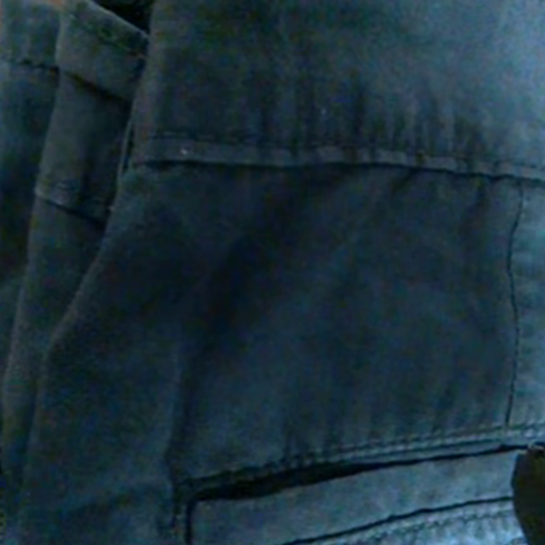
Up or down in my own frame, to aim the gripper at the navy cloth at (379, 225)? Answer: Up.
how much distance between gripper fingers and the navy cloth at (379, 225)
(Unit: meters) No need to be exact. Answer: Approximately 0.07 m.
